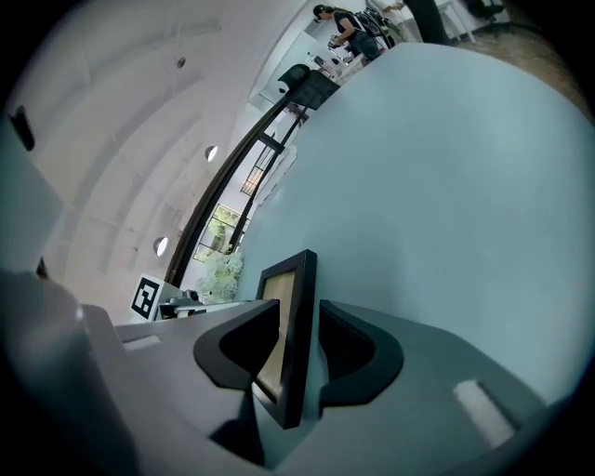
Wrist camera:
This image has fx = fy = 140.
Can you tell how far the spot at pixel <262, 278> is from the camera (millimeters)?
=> Its depth is about 189 mm.
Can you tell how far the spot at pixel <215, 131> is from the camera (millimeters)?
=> Its depth is about 3546 mm.
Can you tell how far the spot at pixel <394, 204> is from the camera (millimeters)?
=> Its depth is about 90 mm.
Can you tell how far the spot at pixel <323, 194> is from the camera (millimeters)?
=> Its depth is about 184 mm.
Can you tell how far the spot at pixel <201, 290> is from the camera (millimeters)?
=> Its depth is about 289 mm.
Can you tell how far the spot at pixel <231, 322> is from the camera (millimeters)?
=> Its depth is about 65 mm.
